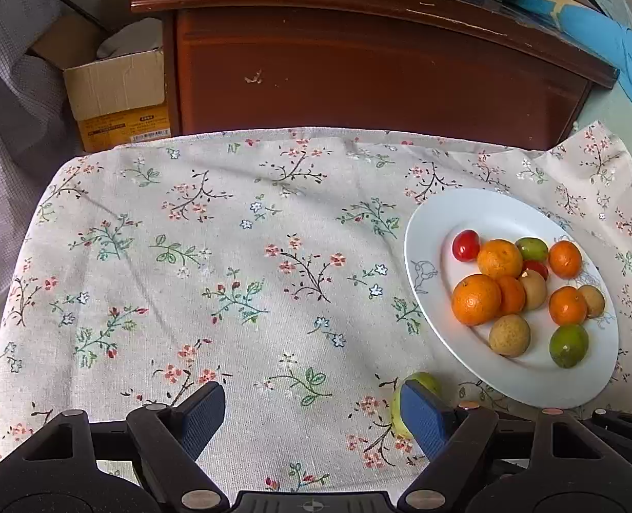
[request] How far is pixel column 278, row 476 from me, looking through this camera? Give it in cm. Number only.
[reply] 16.7
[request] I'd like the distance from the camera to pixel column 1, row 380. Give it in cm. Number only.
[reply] 16.5
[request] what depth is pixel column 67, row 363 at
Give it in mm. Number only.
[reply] 186
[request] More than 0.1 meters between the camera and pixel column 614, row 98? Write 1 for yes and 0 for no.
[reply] 1
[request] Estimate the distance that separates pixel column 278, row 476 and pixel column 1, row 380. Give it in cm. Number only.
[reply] 17.8
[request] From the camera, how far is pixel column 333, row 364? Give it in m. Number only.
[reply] 0.211
